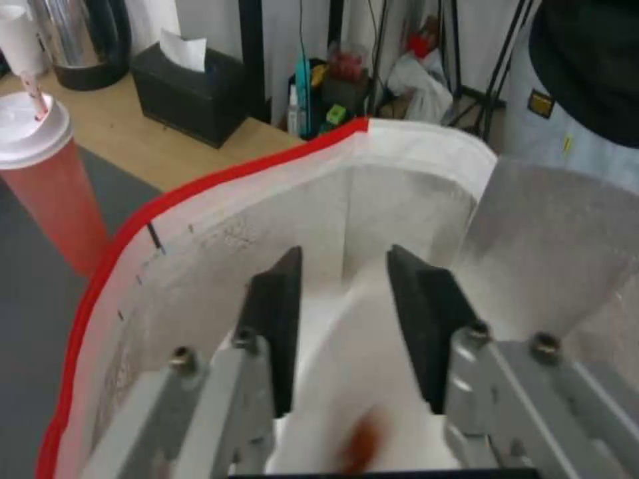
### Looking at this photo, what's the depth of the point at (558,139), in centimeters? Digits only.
62.2

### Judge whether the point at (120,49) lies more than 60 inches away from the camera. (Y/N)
N

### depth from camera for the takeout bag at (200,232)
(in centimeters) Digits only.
19.9

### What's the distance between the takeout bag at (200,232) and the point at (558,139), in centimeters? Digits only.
70.2

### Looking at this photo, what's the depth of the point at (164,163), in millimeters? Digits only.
630

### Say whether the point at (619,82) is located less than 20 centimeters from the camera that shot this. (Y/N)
N

